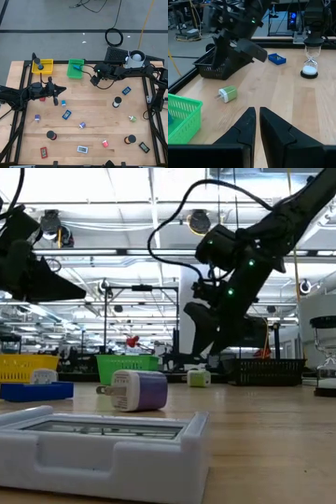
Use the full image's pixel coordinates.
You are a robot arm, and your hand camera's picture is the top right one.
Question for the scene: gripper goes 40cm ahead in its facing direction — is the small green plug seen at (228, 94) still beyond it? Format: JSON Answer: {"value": false}
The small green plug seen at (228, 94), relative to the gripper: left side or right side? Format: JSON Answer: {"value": "left"}
